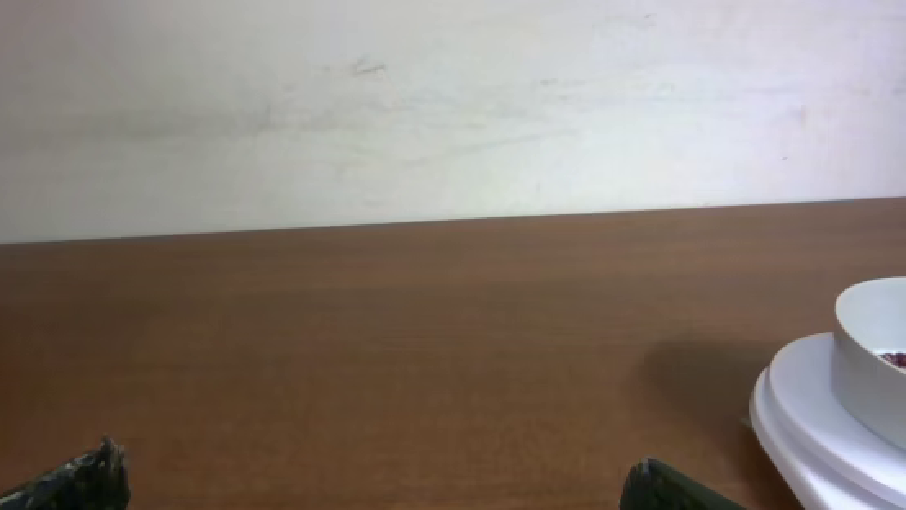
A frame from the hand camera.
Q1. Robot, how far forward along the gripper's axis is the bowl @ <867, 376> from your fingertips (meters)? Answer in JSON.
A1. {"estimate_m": 0.135}

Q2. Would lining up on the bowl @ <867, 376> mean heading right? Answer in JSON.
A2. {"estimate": true}

